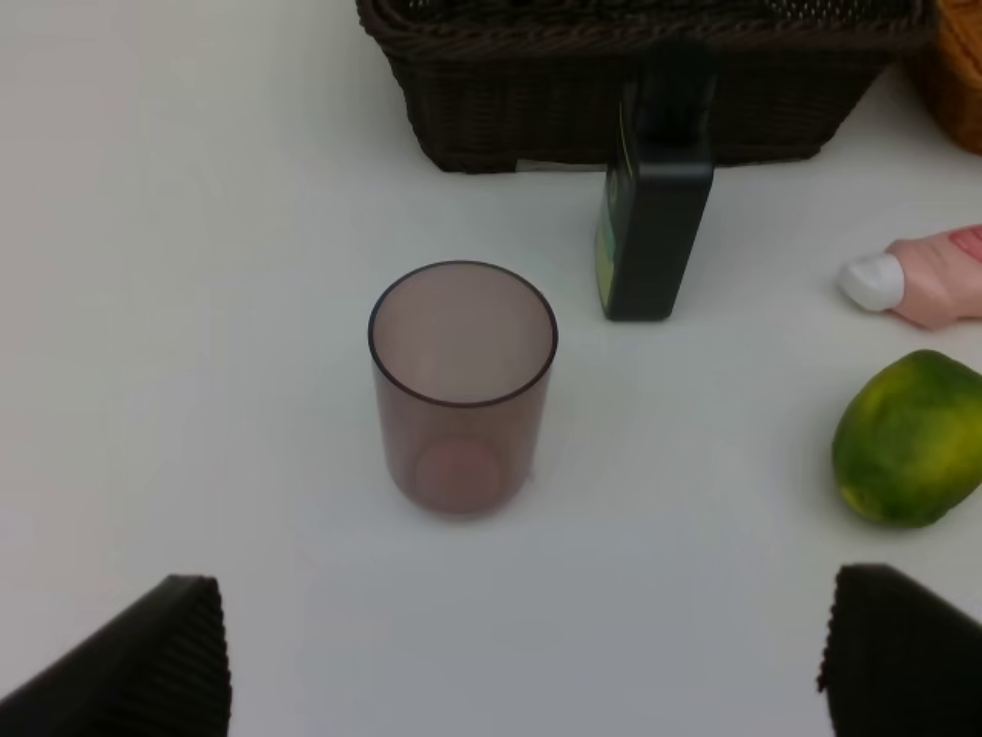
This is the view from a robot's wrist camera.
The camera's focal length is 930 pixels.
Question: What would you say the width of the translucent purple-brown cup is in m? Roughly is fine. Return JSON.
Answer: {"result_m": 0.07}

